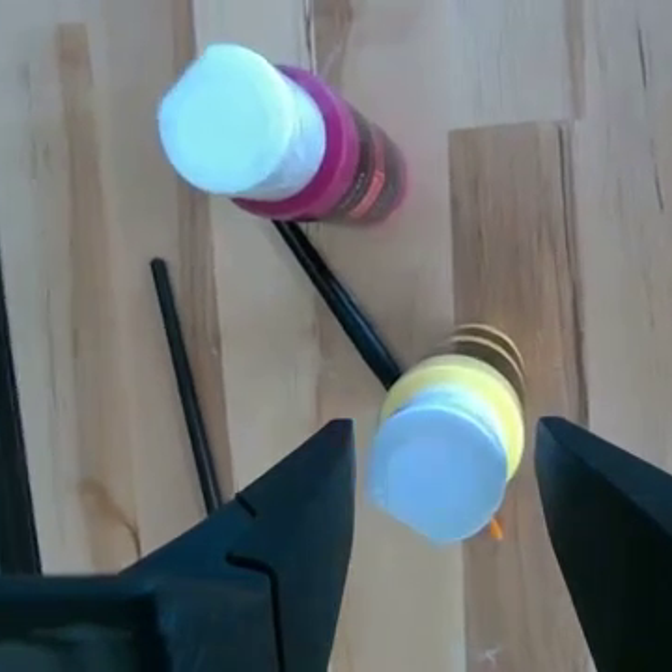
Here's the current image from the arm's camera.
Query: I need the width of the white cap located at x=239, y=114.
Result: About 1.2 in, judging by the image.
